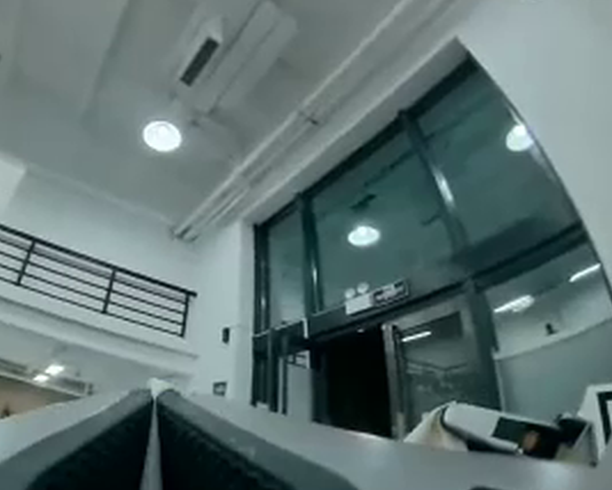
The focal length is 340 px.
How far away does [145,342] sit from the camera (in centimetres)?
416.4

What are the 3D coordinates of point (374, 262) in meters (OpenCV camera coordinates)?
(0.678, 0.169, 3.669)

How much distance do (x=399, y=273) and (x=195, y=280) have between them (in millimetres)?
3187

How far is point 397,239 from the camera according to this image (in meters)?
3.560

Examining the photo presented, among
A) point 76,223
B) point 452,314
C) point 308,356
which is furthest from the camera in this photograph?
point 76,223

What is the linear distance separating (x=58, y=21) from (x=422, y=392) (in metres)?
5.748

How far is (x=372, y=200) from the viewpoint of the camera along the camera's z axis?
155.51 inches

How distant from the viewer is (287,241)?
15.670 feet

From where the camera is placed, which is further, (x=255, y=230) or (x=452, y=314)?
(x=255, y=230)

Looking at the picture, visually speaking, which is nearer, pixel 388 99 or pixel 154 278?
pixel 388 99

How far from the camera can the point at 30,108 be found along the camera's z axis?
3920mm

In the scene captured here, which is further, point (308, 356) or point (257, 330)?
point (257, 330)

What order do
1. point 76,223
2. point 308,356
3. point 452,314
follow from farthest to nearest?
point 76,223
point 308,356
point 452,314

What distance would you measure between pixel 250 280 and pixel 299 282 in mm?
708

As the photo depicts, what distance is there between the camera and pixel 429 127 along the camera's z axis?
3628 millimetres

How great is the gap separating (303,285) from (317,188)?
126.2cm

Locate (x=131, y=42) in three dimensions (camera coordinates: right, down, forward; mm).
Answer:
(-2113, -2794, 3791)

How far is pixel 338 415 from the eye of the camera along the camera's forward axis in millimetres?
3230

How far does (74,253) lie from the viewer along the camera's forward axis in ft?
12.955

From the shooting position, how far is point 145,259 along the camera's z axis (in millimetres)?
4887

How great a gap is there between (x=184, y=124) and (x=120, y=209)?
1.755 m

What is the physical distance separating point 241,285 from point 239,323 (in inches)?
21.15

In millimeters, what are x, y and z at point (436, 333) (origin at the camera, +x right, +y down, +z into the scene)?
(1042, 676, 2882)
